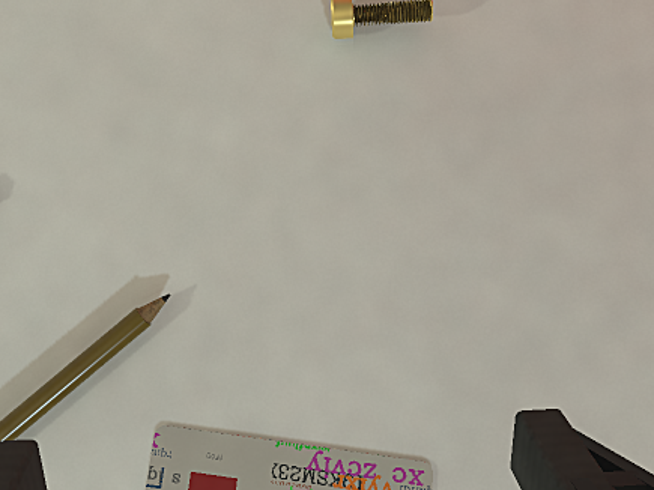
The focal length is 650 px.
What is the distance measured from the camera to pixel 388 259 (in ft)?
0.70

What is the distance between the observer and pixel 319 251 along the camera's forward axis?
215 mm

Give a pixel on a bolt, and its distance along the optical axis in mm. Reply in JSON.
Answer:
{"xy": [375, 14], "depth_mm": 220}

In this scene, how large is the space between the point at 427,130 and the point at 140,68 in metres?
0.10

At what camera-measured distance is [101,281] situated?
0.22 metres

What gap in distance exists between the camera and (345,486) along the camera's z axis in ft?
0.66

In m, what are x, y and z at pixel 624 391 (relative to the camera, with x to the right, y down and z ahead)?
(0.089, 0.043, 0.203)

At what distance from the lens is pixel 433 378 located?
0.676 feet

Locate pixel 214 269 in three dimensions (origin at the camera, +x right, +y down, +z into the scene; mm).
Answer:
(-37, 8, 215)

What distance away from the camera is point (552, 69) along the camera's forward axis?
0.22m

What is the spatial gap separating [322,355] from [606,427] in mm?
86

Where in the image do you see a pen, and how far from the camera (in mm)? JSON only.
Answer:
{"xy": [23, 414], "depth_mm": 202}

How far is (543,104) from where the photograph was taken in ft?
0.73

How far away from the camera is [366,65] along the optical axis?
227mm

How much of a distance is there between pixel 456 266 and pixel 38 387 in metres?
0.14
